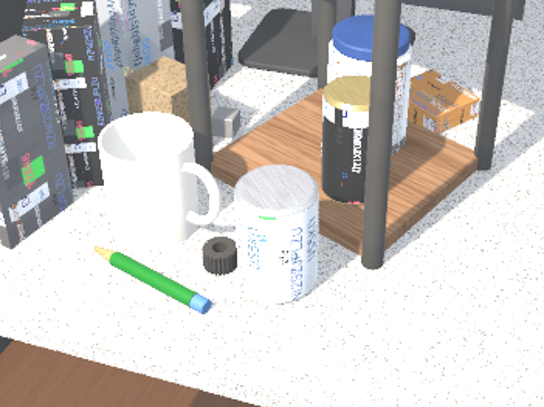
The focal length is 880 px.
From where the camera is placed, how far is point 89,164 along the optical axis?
37.50 inches

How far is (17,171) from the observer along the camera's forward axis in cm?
86.4

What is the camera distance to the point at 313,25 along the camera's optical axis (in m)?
1.195

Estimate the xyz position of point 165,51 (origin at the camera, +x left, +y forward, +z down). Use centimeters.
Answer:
(12.1, 102.8, -17.5)

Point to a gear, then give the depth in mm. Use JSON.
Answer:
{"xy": [219, 256], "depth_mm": 847}

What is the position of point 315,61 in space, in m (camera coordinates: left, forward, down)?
(-0.057, 1.157, -0.189)

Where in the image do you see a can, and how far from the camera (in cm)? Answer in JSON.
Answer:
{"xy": [344, 138], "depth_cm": 85.4}

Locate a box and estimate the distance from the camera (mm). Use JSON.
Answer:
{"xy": [124, 3], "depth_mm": 947}

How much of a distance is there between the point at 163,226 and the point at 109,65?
0.237 metres

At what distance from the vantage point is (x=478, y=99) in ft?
3.430

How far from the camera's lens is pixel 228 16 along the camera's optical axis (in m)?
1.120

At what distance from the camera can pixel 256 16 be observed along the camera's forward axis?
1.282 metres

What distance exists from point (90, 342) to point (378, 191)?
0.282 m

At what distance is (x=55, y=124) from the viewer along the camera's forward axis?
883 millimetres

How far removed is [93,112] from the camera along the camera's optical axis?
91.4 cm
